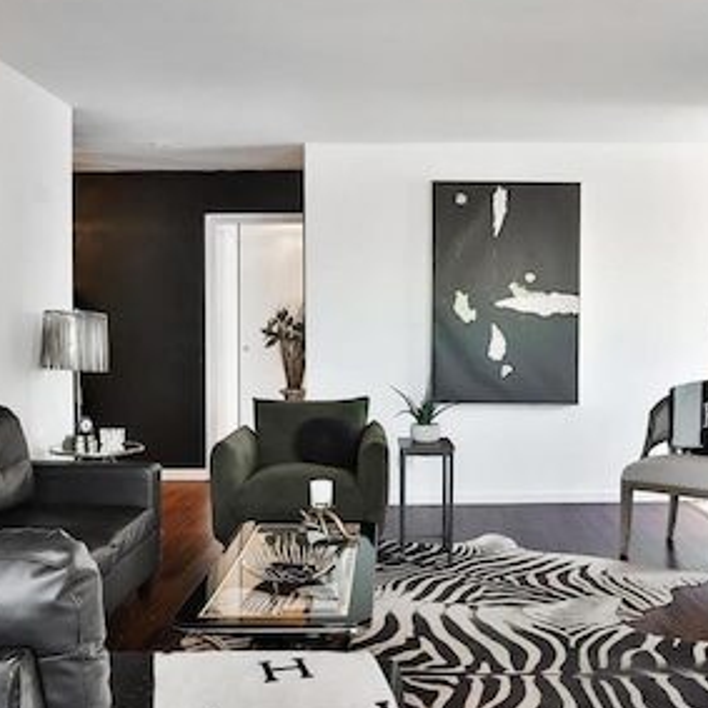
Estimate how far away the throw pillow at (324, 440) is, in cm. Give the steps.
Endpoints: (295, 443), (359, 443)
Physical size ~ 35.9 cm
Size in the image = 359 - 295 = 64 px
Focal length ~ 930 px
Distance = focal length * physical size / size in the image = 930 * 35.9 / 64 = 521.7 cm
